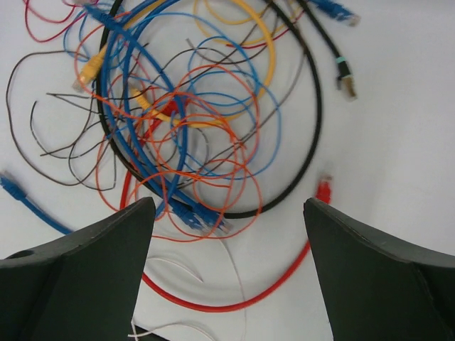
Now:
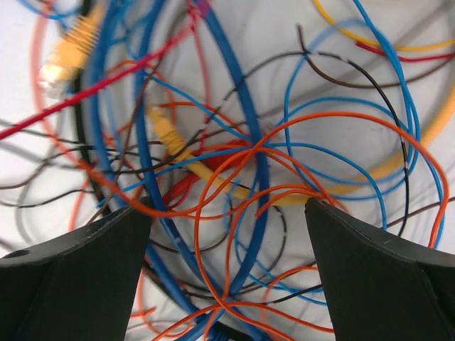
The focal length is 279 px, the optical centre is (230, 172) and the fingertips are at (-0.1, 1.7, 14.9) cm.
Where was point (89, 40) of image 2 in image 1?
[99, 64]
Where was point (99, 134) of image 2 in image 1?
[109, 109]
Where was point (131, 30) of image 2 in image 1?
[121, 62]
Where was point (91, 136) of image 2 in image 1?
[105, 112]
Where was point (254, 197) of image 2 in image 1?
[181, 121]
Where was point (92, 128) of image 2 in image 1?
[105, 107]
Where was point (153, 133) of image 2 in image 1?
[136, 104]
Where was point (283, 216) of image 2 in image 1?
[203, 133]
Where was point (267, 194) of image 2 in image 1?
[187, 118]
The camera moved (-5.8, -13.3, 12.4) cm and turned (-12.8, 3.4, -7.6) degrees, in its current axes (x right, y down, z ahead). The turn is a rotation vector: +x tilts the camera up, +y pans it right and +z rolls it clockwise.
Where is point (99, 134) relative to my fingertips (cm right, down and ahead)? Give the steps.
In image 1: (109, 109)
Lens distortion: small
Without the rotation = (109, 109) rotated by (12.8, -3.4, 7.6) degrees = (92, 17)
Shift in y = 17 - 134 = -117 px
Pixels from centre = 17 - 172 = -155 px
Depth = (focal length * move down - pixels from centre * move ahead) / shift = (279 * (-13.3) - (-155) * 12.4) / (-117) = (-3710.7 - (-1922)) / (-117) = -1788.7 / (-117) = 15.3 cm
Right of the camera = (x - centre x) * depth / focal length = (99 - 230) * 15.3 / 279 = -7.2 cm
Down from the camera = (y - centre y) * depth / focal length = (134 - 172) * 15.3 / 279 = -2.1 cm
From the fingertips = (right, down, depth) - fingertips = (-7.2, -2.1, 15.3) - (-0.1, 1.7, 14.9) = (-7.1, -3.8, 0.4) cm
Between the fingers? no
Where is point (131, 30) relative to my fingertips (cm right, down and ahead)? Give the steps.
In image 1: (121, 62)
Lens distortion: small
Without the rotation = (121, 62) rotated by (12.8, -3.4, 7.6) degrees = (108, -40)
Shift in y = -40 - 30 = -70 px
Pixels from centre = -40 - 172 = -212 px
Depth = (focal length * move down - pixels from centre * move ahead) / shift = (279 * (-13.3) - (-212) * 12.4) / (-70) = (-3710.7 - (-2628.8)) / (-70) = -1081.9 / (-70) = 15.5 cm
Right of the camera ≈ -5.5 cm
Down from the camera ≈ -8.1 cm
From the fingertips = (right, down, depth) - fingertips = (-5.5, -8.1, 15.5) - (-0.1, 1.7, 14.9) = (-5.4, -9.8, 0.6) cm
Between the fingers? no
